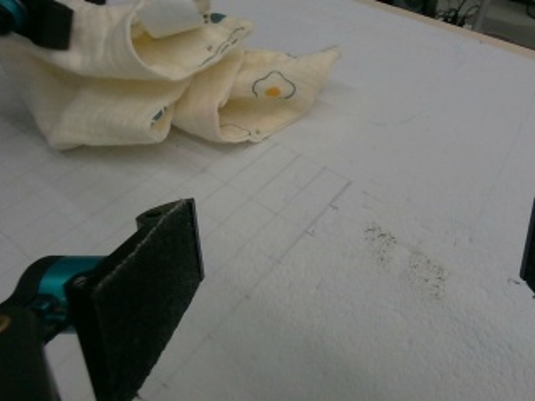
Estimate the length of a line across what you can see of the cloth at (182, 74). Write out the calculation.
True span: about 19.1 cm
Edges: (7, 74), (326, 74)
Apparent span = 326 - 7 = 319 px
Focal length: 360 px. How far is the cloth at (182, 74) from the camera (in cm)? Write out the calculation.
Distance from the camera = focal length * true span / apparent span = 360 * 19.1 / 319 = 21.6 cm
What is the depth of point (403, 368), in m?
0.152
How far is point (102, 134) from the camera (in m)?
0.210
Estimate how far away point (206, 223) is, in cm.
19.6
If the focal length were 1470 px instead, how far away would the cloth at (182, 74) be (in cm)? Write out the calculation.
Distance from the camera = focal length * true span / apparent span = 1470 * 19.1 / 319 = 88.0 cm
